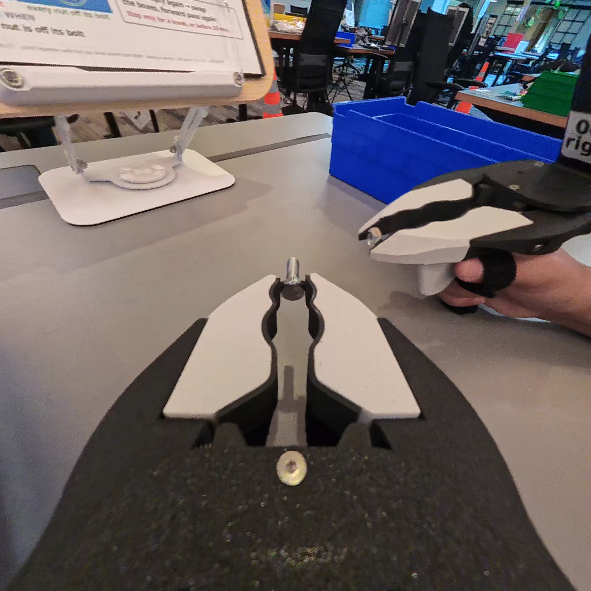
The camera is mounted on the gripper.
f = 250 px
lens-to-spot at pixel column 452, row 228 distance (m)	0.154
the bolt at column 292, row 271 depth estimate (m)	0.141
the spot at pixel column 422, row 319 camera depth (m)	0.243
